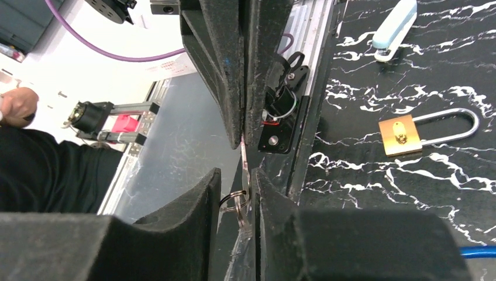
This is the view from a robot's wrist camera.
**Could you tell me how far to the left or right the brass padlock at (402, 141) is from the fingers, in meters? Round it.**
0.23 meters right

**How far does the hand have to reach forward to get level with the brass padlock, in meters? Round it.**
0.15 meters

